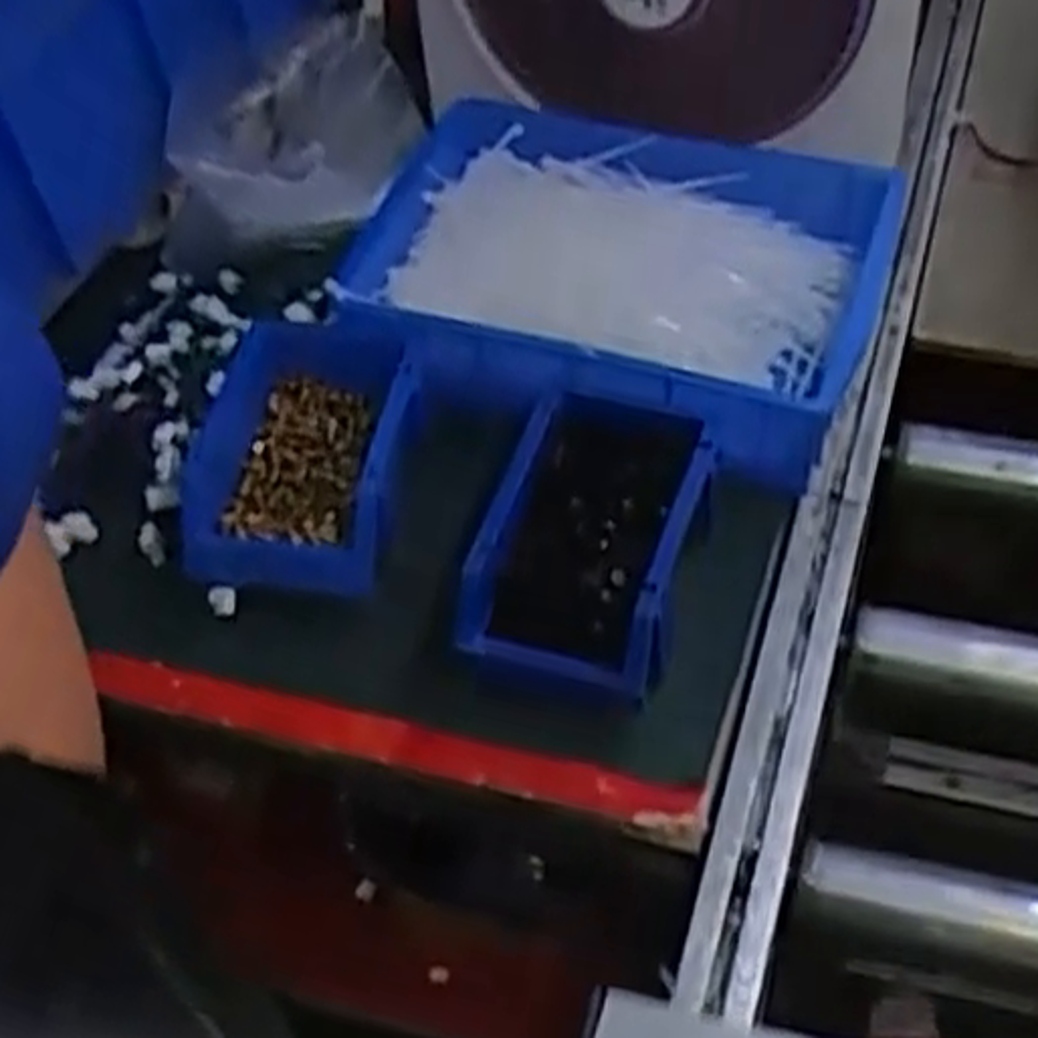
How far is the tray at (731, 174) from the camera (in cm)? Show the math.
Edges: (393, 184), (867, 341)
Physical size ~ 29.5 cm
Size in pixels = sqrt((867 - 393)**2 + (341 - 184)**2) = 499 px
Focal length ~ 1440 px
Distance = focal length * physical size / size in pixels = 1440 * 29.5 / 499 = 85.1 cm
